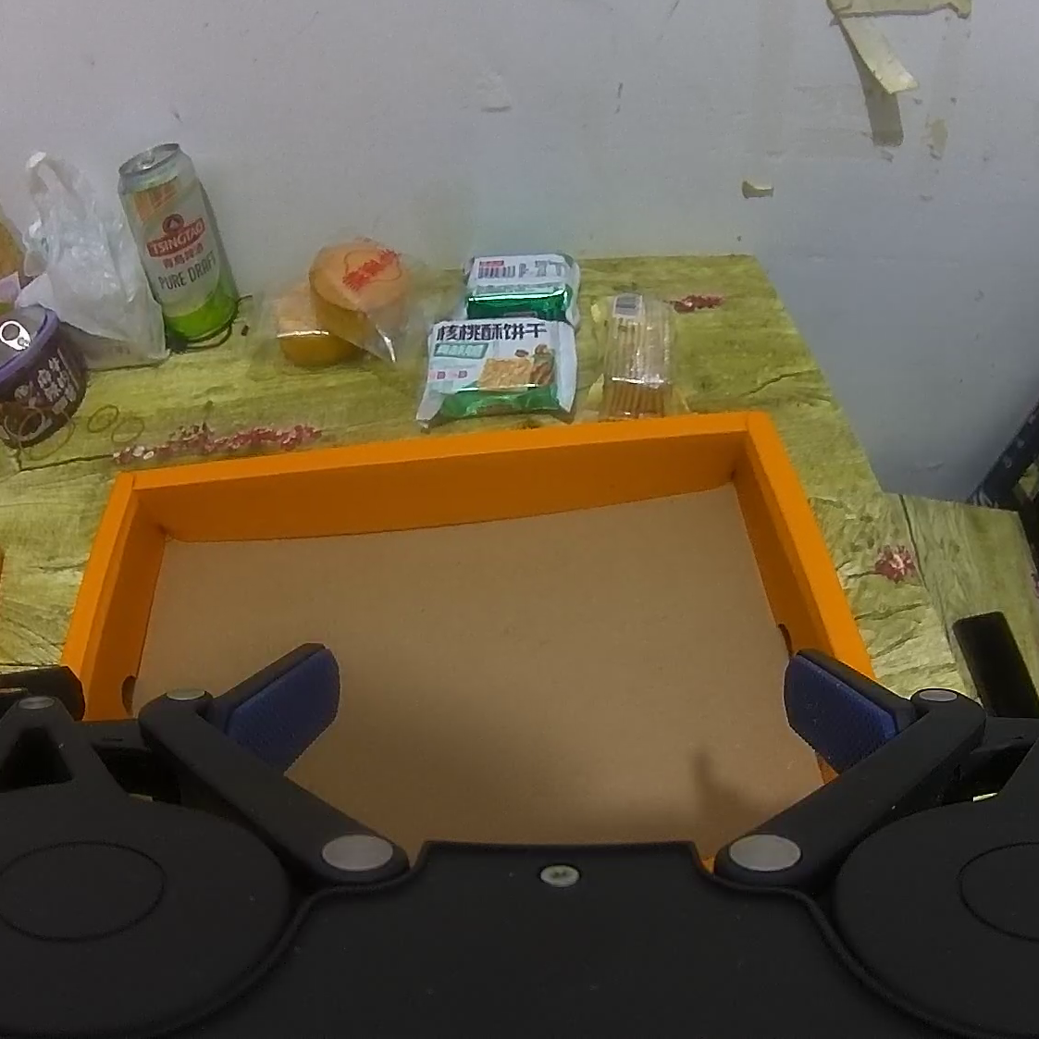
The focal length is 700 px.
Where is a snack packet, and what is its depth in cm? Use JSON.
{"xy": [486, 368], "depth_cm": 45.7}
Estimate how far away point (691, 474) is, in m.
0.415
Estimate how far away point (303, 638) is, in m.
0.357
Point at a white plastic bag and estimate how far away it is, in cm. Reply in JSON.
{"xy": [90, 280], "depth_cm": 43.1}
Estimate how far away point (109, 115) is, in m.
0.416
